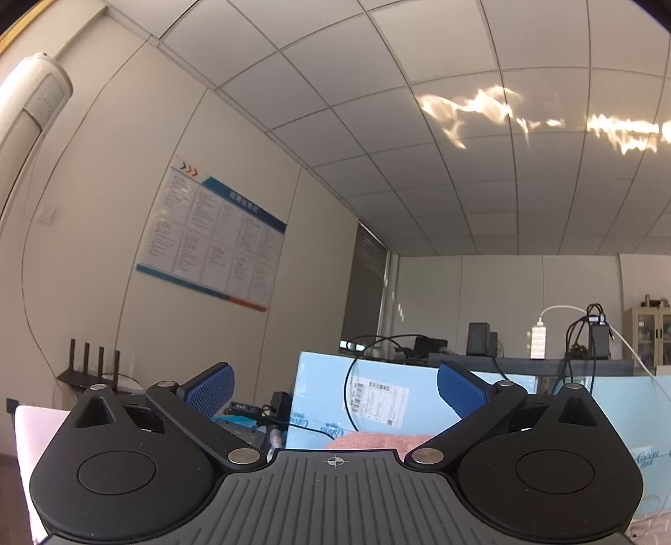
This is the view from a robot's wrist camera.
distance camera to point [401, 325] (metres): 4.3
point [166, 246] z distance from camera (metres): 1.7
camera range to point [214, 263] (metres): 2.0
point [214, 263]–point [112, 276] distance (metres): 0.7
point [188, 463]-point [365, 297] closer to camera: point [188, 463]
